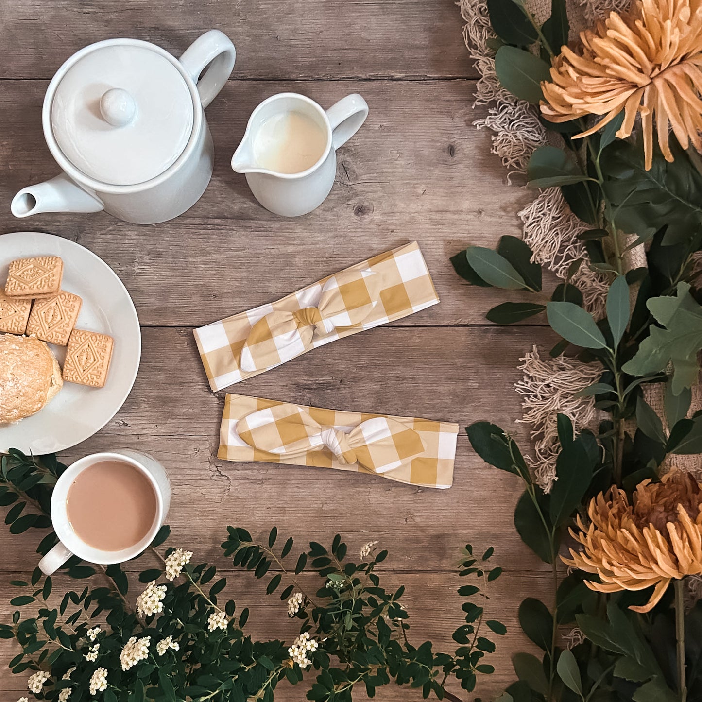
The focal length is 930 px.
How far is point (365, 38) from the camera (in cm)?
82.6
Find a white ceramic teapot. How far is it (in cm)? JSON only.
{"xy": [131, 128], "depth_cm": 71.6}
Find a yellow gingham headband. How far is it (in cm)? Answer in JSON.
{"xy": [316, 315], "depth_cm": 81.7}
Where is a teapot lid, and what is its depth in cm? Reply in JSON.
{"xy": [122, 111], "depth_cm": 69.7}
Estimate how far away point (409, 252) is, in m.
0.829
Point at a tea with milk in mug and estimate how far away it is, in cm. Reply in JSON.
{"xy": [111, 505], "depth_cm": 78.4}
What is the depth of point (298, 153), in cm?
78.4
